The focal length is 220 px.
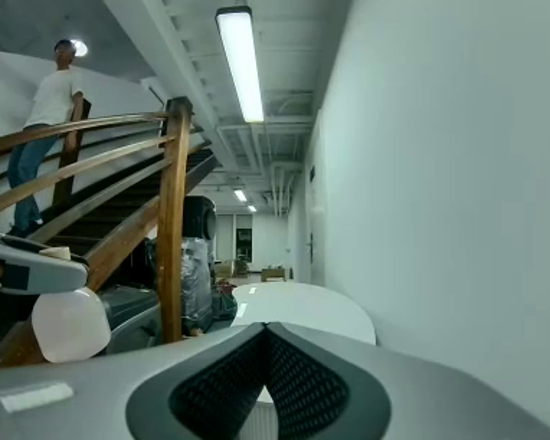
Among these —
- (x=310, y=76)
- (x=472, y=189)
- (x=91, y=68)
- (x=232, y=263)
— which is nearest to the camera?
(x=472, y=189)

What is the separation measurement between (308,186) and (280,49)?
1.383 meters

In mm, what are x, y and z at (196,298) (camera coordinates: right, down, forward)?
(-770, 771, 2004)

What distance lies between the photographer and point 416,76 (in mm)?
448

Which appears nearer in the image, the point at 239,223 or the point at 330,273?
the point at 330,273

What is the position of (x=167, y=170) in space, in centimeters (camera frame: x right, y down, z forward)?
(-84.7, -39.5, 160.5)

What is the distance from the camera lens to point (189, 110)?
1741mm

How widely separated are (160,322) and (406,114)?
5.302 feet

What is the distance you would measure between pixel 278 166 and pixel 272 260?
2.046 meters

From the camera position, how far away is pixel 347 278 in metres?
1.081

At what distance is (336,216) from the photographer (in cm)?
130.9

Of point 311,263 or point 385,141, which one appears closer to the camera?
point 385,141

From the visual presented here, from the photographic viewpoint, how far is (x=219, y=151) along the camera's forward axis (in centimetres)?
278.4

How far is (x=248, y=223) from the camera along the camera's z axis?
171.81 inches

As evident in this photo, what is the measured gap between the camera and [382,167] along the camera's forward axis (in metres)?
0.702

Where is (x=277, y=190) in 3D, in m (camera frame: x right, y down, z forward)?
(0.038, -0.510, 3.745)

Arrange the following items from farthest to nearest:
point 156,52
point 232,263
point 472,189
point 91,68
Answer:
point 232,263 > point 91,68 > point 156,52 > point 472,189

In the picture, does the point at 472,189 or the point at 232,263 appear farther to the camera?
the point at 232,263

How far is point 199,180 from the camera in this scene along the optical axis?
2.417 meters

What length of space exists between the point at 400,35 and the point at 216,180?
349.5 centimetres

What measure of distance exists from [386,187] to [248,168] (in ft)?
9.616

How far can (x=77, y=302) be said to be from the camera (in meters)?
0.144

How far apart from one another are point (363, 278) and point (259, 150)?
219.3 cm
